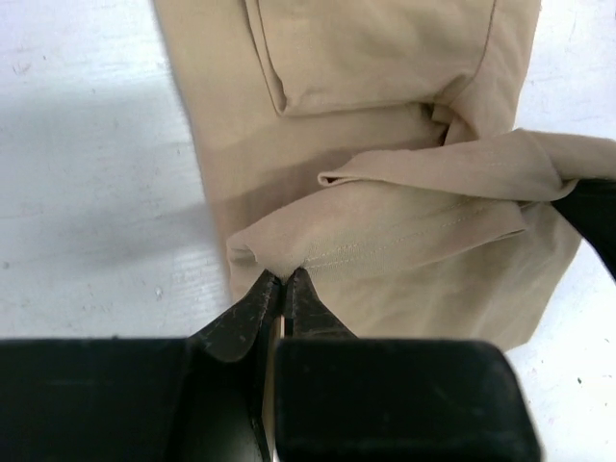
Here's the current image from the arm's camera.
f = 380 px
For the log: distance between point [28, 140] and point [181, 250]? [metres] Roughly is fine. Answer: 0.08
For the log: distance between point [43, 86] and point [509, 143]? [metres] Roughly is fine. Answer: 0.20
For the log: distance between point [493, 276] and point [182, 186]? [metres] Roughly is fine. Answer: 0.17
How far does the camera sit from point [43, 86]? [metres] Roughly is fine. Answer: 0.16
